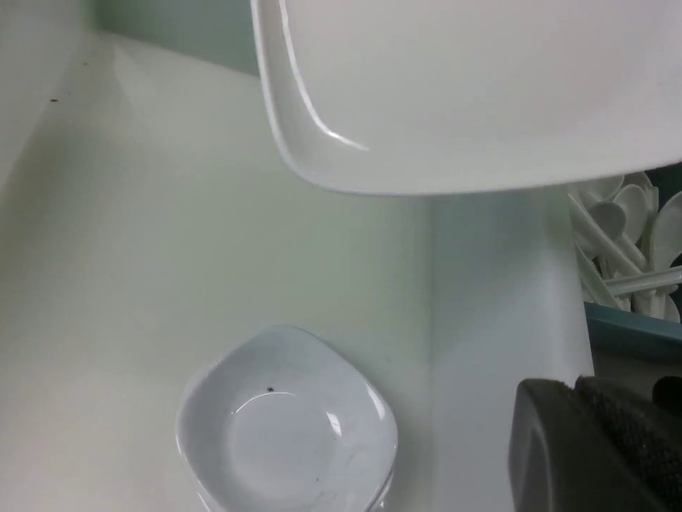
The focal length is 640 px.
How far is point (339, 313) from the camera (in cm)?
48.6
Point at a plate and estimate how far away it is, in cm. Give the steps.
Position in the image: (288, 427)
Edge pixels: (177, 419), (393, 419)
Size in pixels = 393 - 177 = 216 px
Real size ≈ 14.2 cm
Depth = focal length * real size / size in pixels = 640 * 14.2 / 216 = 42.1 cm
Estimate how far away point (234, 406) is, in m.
0.425
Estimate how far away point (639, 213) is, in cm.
58.4
